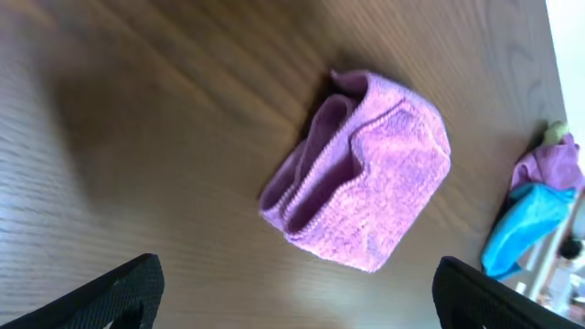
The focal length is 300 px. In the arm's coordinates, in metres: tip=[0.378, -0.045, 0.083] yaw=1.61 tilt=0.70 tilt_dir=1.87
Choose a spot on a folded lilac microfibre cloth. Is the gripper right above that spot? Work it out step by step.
Folded lilac microfibre cloth: at (366, 183)
Going straight down, the gripper lands at: (187, 187)
Error right in the picture ≈ 0.086 m
Error up in the picture ≈ 0.001 m
Picture right, in the arm's axes = (cos(yaw), sin(yaw)) = (cos(1.61), sin(1.61)) = (-0.039, 0.999)
Picture up, in the arm's axes = (-sin(yaw), cos(yaw)) = (-0.999, -0.039)
Move = error right × picture right + error up × picture up = 0.086 × (-0.039, 0.999) + 0.001 × (-0.999, -0.039) = (-0.004, 0.086) m
Target = tip + move = (0.378, -0.045) + (-0.004, 0.086) = (0.374, 0.041) m
Distance to move = √((-0.004)² + 0.086²) = 0.086 m
Lined up (within 0.02 m)? 0.086 ≥ 0.02, so no
